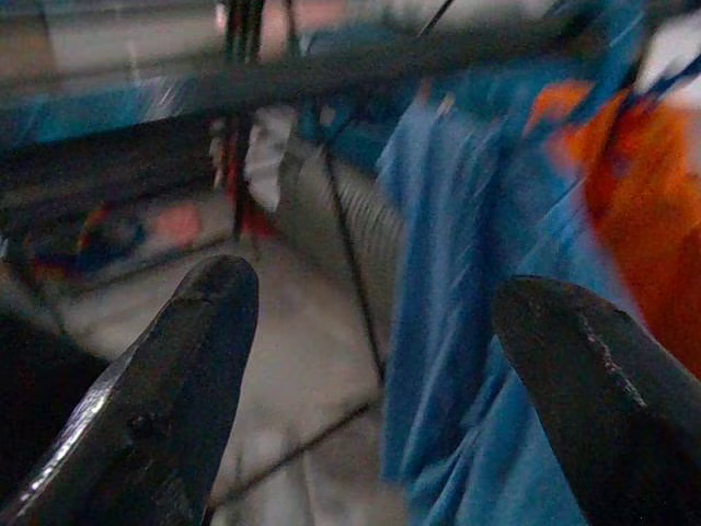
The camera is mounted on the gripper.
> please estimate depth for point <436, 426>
About 0.394 m.
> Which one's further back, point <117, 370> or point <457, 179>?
Point <457, 179>.
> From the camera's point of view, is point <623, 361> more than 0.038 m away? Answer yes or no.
Yes.
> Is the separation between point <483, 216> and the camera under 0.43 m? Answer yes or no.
Yes.
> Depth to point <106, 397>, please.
About 0.061 m.
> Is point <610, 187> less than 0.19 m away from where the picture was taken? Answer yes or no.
No.
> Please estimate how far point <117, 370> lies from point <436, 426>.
About 0.369 m.
